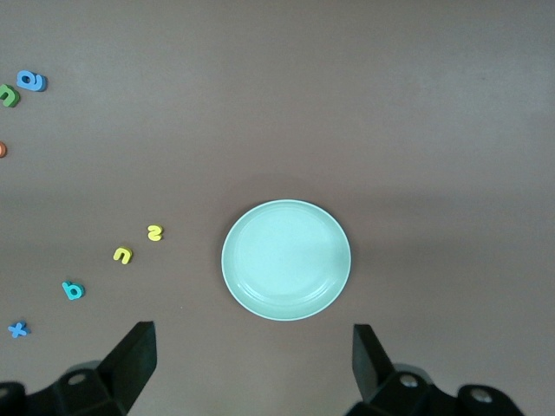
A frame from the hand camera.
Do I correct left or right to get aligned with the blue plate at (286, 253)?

right

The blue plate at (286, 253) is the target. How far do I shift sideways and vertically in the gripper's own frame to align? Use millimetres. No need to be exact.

right 25 / down 52

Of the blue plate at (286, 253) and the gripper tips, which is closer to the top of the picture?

the blue plate at (286, 253)

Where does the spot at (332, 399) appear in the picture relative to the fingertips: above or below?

below

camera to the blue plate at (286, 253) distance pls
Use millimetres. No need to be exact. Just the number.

531

